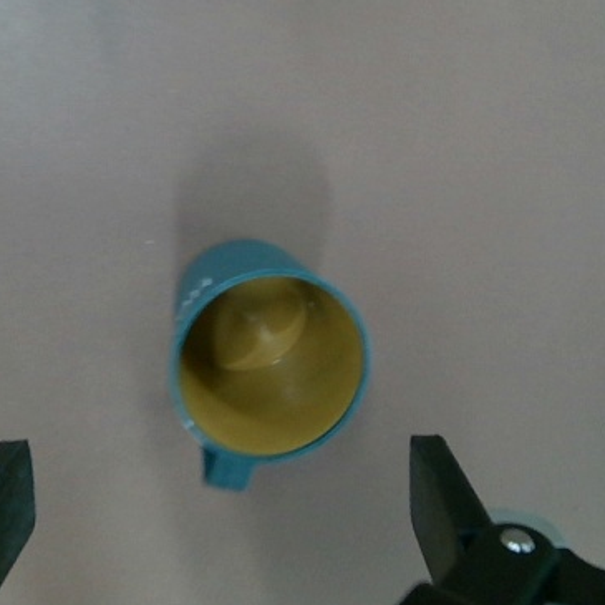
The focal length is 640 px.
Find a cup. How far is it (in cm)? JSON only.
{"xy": [269, 343], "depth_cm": 33.1}
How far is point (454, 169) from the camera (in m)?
0.351
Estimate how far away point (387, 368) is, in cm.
35.8
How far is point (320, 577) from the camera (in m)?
0.362
